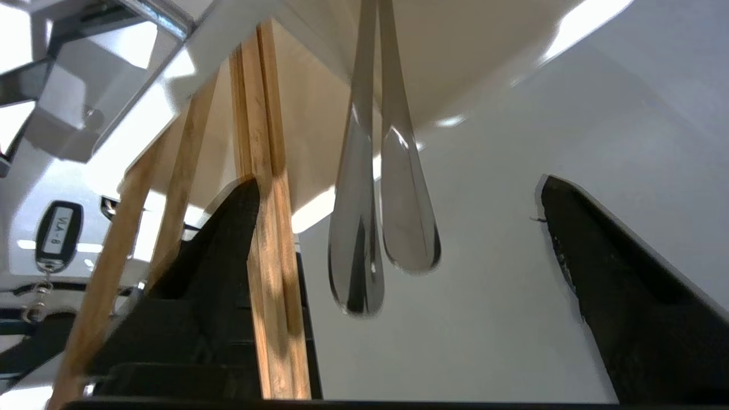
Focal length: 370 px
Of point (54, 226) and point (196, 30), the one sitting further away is point (54, 226).
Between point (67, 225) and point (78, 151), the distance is 0.242 metres.
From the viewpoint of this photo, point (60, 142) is 0.503 metres away.
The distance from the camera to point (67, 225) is 0.335 metres.
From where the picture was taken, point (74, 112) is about 0.478 metres away.
